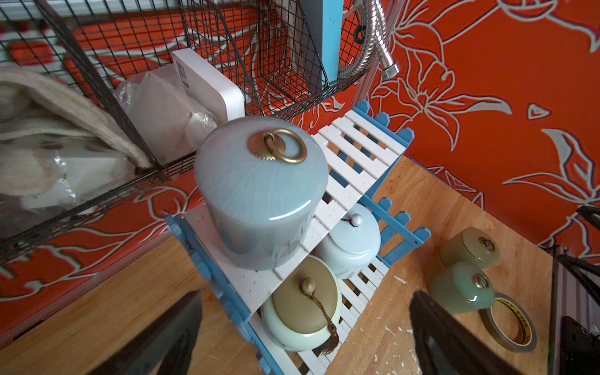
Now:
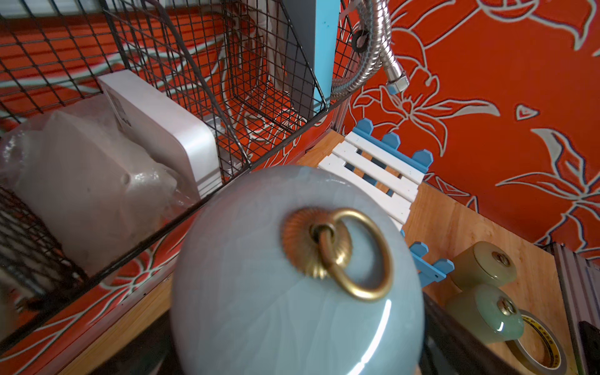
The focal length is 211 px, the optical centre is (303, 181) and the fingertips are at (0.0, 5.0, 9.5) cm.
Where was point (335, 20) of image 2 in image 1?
[339, 17]
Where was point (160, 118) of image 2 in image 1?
[210, 80]
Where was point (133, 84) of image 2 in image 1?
[193, 57]
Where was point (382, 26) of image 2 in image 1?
[375, 23]
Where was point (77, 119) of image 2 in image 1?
[159, 78]
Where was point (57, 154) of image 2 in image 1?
[149, 98]
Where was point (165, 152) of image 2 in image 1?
[211, 106]
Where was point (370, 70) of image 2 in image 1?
[367, 58]
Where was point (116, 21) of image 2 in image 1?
[186, 12]
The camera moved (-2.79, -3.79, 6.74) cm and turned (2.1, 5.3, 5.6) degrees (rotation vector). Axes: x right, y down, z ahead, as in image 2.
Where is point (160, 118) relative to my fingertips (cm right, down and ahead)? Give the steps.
In image 1: (210, 80)
Lens distortion: small, but non-square pixels can throw off triangulation
Depth by eye ≈ 13.9 cm
Right of the camera ≈ -9.5 cm
Down from the camera ≈ -3.9 cm
Offset = (right, down, depth) - fingertips = (-9.5, -3.9, 13.9) - (0.0, 5.0, 9.5) = (-9.5, -8.9, 4.4) cm
Between the fingers? no
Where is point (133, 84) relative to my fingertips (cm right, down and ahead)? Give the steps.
In image 1: (193, 57)
Lens distortion: small
Corrected for the turn = (193, 57) rotated by (-2.1, -5.3, -5.6) degrees = (158, 73)
Parallax in x = 158 - 133 = 25 px
Pixels from centre = 158 - 303 = -145 px
Depth = (focal length × move right - pixels from centre × move ahead) / parallax = (211 × (-2.79) - (-145) × 6.74) / 25 = (-588.69 - (-977.3)) / 25 = 388.61 / 25 = 15.5 cm
Right of the camera ≈ -12.6 cm
Down from the camera ≈ -6.7 cm
Offset = (right, down, depth) - fingertips = (-12.6, -6.7, 15.5) - (0.0, 5.0, 9.5) = (-12.6, -11.7, 6.0) cm
Between the fingers? no
